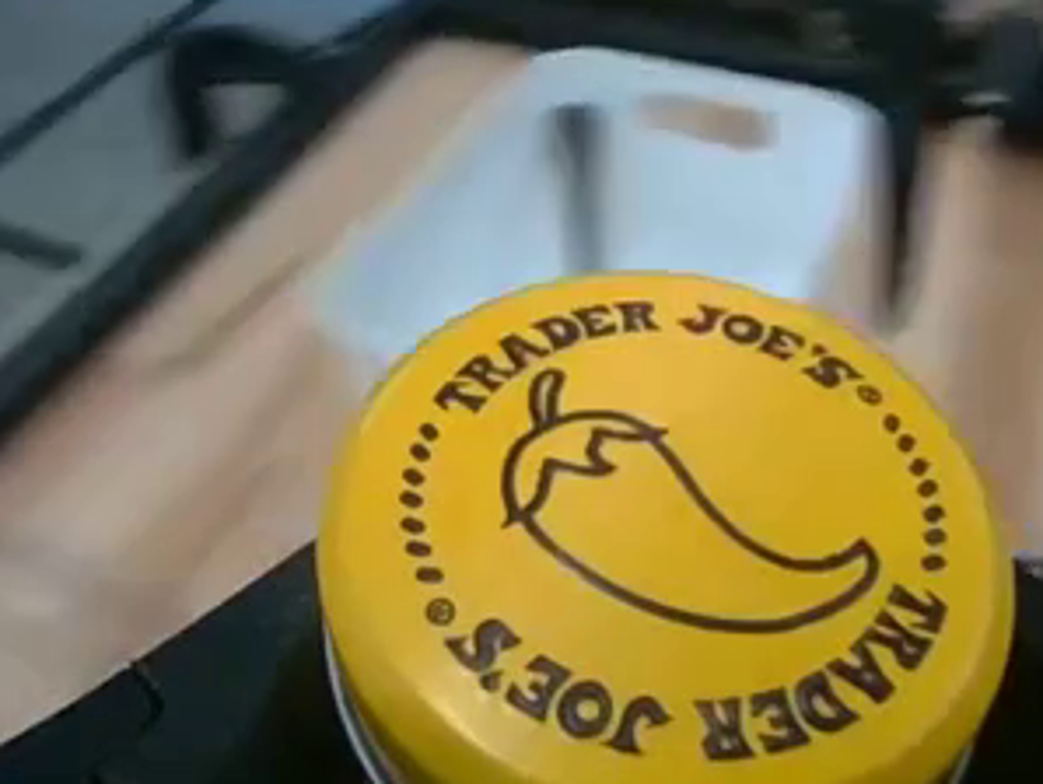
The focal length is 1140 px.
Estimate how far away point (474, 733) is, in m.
0.067
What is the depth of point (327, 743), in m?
0.084
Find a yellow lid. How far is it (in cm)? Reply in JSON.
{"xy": [666, 572], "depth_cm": 7.3}
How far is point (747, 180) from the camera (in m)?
0.464
